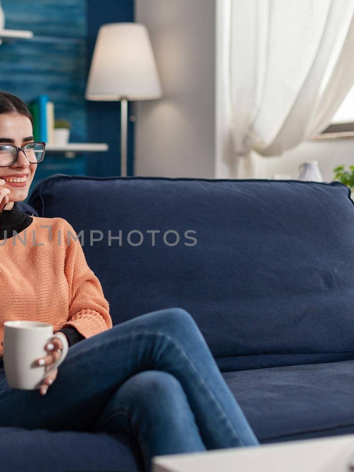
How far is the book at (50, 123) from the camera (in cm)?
403.5
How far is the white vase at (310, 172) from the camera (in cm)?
295.5
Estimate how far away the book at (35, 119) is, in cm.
399.6
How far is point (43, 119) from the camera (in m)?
3.977
